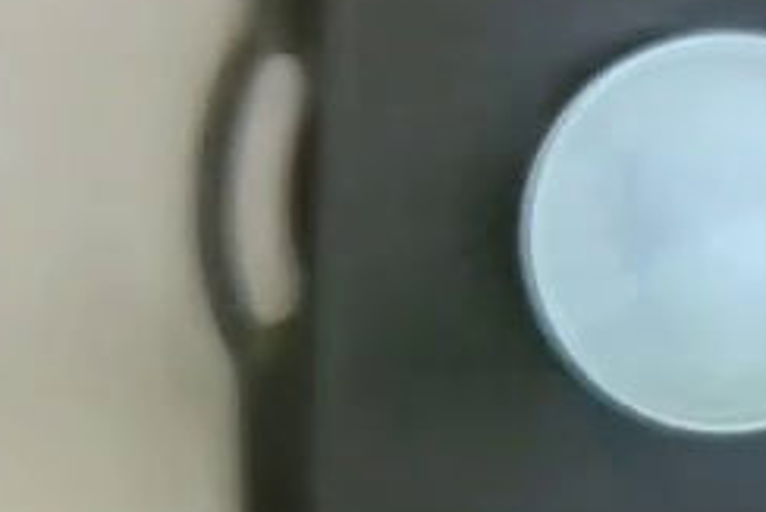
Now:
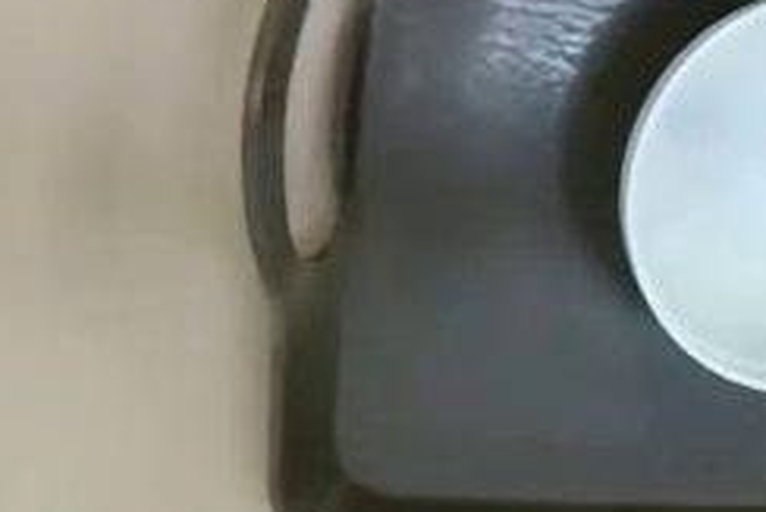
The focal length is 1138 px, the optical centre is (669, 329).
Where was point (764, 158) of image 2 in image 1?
[689, 213]
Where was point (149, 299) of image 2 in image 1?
[134, 366]
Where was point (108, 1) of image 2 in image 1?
[90, 101]
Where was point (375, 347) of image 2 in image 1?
[338, 409]
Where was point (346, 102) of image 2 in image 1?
[299, 182]
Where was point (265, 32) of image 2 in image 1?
[223, 123]
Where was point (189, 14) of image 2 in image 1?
[158, 109]
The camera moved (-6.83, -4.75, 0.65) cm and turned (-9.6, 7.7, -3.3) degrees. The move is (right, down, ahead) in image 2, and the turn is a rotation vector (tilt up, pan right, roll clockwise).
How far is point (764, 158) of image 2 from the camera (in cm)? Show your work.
Match in image 1: (689, 213)
Lens distortion: small
With the camera's turn undone = (689, 213) rotated by (9.6, -7.7, 3.3) degrees = (546, 10)
Shift in x = 546 − 764 = -218 px
Pixels from centre = 546 − 669 = -123 px
Depth = (focal length × move right − pixels from centre × move ahead) ÷ shift = (1138 × (-6.83) − (-123) × 0.65) ÷ (-218) = (-7772.54 − (-79.95)) ÷ (-218) = -7692.59 ÷ (-218) = 35.3 cm
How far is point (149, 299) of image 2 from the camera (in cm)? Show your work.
Match in image 1: (134, 366)
Lens distortion: too large to triangulate
Estimated depth ≈ 31.5 cm
